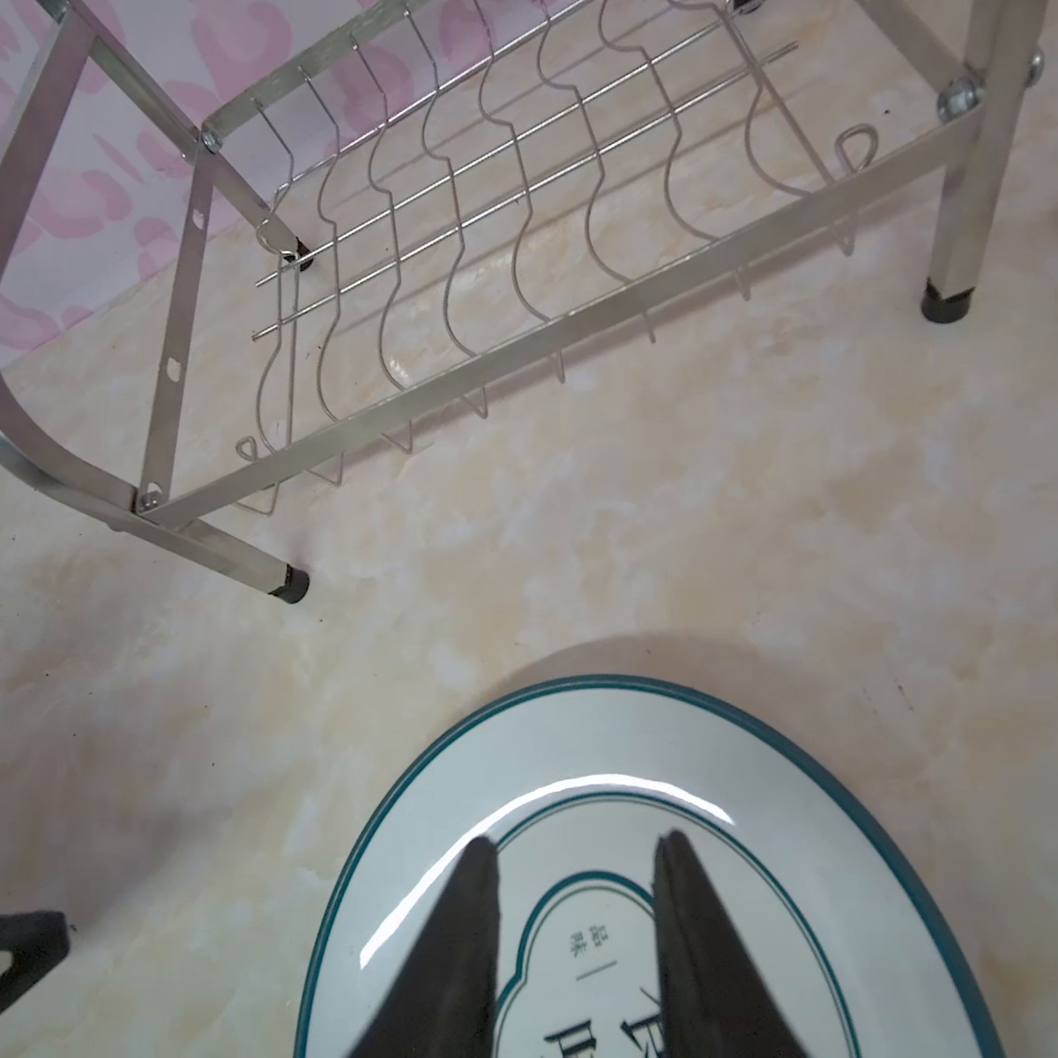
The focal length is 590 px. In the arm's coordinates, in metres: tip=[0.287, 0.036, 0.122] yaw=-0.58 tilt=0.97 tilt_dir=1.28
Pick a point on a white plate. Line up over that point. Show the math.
White plate: at (589, 765)
Spot straight below the gripper: (692, 853)
Gap right in the image ~ -0.032 m
Gap up in the image ~ 0.025 m
Image right, in the arm's axes = (cos(yaw), sin(yaw)) = (cos(-0.58), sin(-0.58)) = (0.836, -0.548)
Image up, in the arm's axes = (-sin(yaw), cos(yaw)) = (0.548, 0.836)
Move = gap right * image right + gap up * image up = -0.032 * (0.836, -0.548) + 0.025 * (0.548, 0.836) = (-0.013, 0.038) m
Goal = tip + move = (0.287, 0.036) + (-0.013, 0.038) = (0.274, 0.074) m
Length of the move = sqrt((-0.013)**2 + 0.038**2) = 0.040 m
Lined up before moving (within 0.02 m)? 0.040 >= 0.02, so no
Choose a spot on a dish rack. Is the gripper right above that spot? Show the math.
Dish rack: at (454, 189)
Spot straight below the gripper: (692, 853)
Gap right in the image ~ -0.115 m
Gap up in the image ~ 0.344 m
Image right, in the arm's axes = (cos(yaw), sin(yaw)) = (cos(-0.58), sin(-0.58)) = (0.836, -0.548)
Image up, in the arm's axes = (-sin(yaw), cos(yaw)) = (0.548, 0.836)
Move = gap right * image right + gap up * image up = -0.115 * (0.836, -0.548) + 0.344 * (0.548, 0.836) = (0.092, 0.351) m
Goal = tip + move = (0.287, 0.036) + (0.092, 0.351) = (0.379, 0.387) m
Length of the move = sqrt(0.092**2 + 0.351**2) = 0.363 m
Lined up (within 0.02 m)? 0.363 >= 0.02, so no
